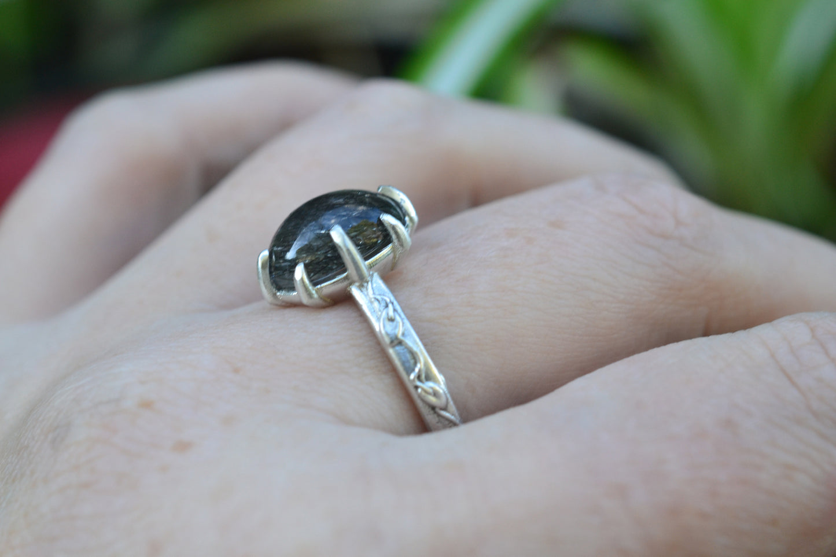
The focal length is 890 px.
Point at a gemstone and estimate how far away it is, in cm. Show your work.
Position in the image: (319, 240)
Opposite edges: (270, 266), (394, 202)
Size in pixels = √((394 - 270)² + (266 - 202)²) = 140 px
Actual size ≈ 1.2 cm
Depth = focal length · actual size / size in pixels = 890 · 1.2 / 140 = 7.6 cm
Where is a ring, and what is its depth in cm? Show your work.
Position in the image: (355, 268)
Opposite edges: (307, 202), (456, 425)
Size in pixels = √((456 - 307)² + (425 - 202)²) = 268 px
Actual size ≈ 2.3 cm
Depth = focal length · actual size / size in pixels = 890 · 2.3 / 268 = 7.6 cm
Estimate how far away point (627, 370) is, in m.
0.071
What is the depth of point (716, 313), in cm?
8.8
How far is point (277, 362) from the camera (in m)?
0.075
